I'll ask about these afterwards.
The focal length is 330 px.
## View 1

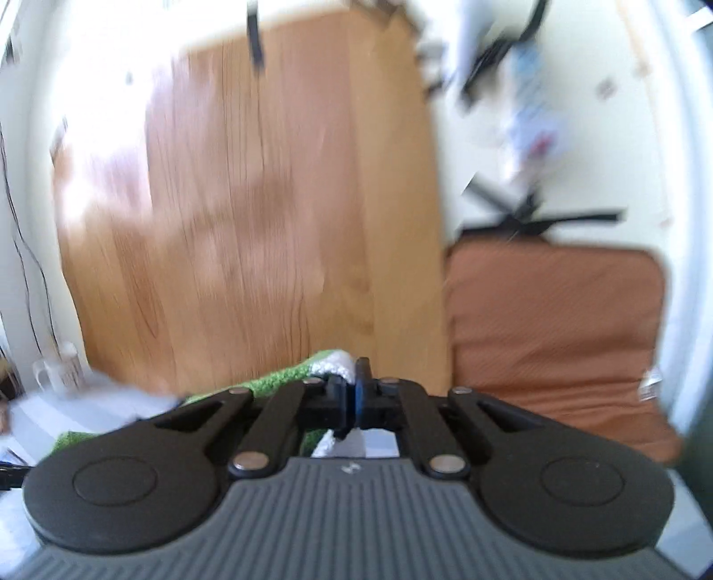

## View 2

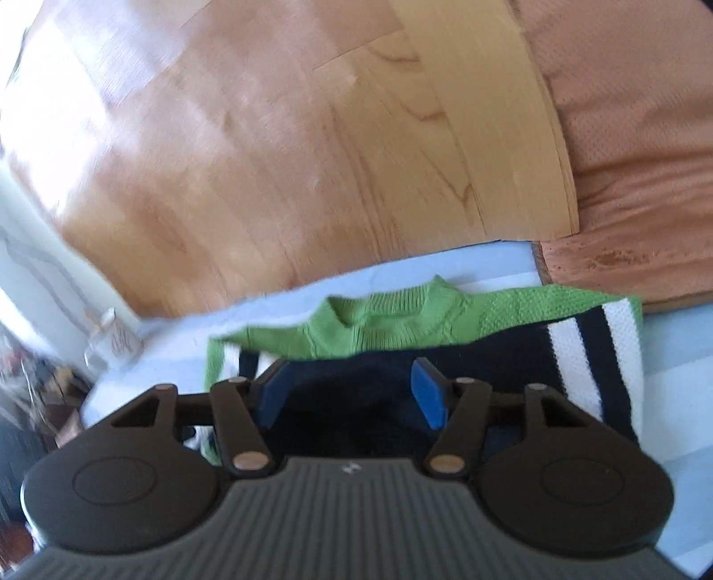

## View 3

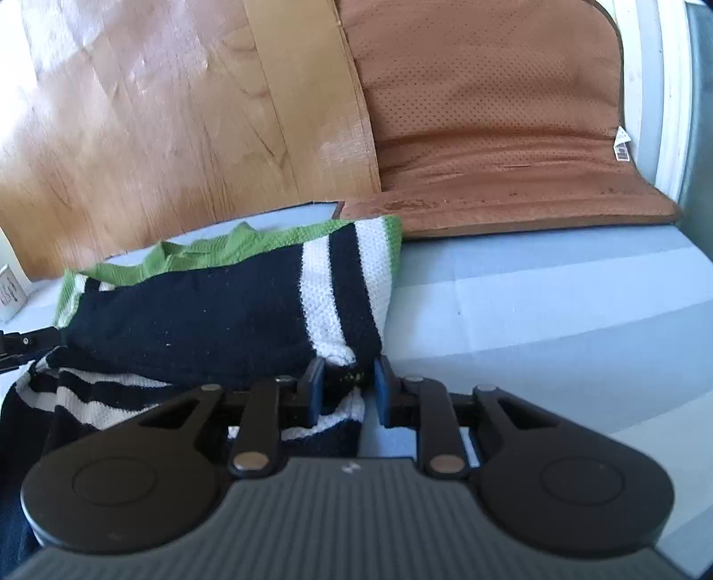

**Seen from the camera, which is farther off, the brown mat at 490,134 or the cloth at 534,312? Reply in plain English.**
Of the brown mat at 490,134 and the cloth at 534,312, the camera is farther from the brown mat.

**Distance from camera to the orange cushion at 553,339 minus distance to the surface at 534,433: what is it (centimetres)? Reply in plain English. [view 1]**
Along the optical axis, the orange cushion at 553,339 is offset behind the surface at 534,433 by 47.0 cm.

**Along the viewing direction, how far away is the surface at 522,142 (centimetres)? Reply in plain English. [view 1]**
The camera sees the surface at 522,142 at a depth of 44.2 cm.

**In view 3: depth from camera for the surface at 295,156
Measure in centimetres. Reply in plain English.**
The surface at 295,156 appears at a camera distance of 34.8 cm.

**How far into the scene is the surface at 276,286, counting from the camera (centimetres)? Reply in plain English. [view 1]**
The camera depth at the surface at 276,286 is 58.4 cm.

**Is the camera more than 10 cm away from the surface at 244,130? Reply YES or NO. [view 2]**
YES

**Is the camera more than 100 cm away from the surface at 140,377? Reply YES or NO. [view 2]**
NO

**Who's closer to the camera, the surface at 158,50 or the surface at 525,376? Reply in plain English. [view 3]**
Between the surface at 525,376 and the surface at 158,50, the nearer to the camera turns out to be the surface at 525,376.

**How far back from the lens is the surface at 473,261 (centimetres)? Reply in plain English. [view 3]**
The estimated depth of the surface at 473,261 from the camera is 20.7 cm.

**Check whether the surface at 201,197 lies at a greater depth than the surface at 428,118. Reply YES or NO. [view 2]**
YES

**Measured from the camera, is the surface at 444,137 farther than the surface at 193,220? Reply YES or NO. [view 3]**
NO

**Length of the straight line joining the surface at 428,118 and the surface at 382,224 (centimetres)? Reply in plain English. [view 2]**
The real-world distance between the surface at 428,118 and the surface at 382,224 is approximately 12.1 cm.

